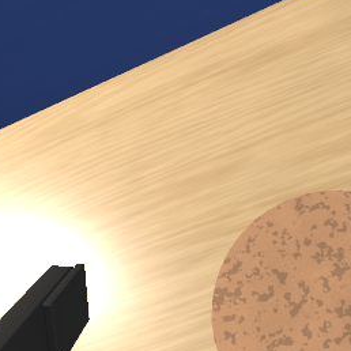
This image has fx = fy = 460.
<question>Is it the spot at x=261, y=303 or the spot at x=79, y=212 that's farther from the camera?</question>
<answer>That would be the spot at x=79, y=212.</answer>
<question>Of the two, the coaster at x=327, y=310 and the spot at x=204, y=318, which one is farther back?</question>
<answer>The spot at x=204, y=318 is the more distant one.</answer>
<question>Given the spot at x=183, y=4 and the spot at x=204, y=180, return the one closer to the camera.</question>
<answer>The closer one is the spot at x=204, y=180.</answer>
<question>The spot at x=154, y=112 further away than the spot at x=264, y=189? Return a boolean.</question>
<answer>True</answer>
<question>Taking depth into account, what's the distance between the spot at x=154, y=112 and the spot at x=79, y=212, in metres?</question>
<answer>Approximately 0.070 meters.</answer>
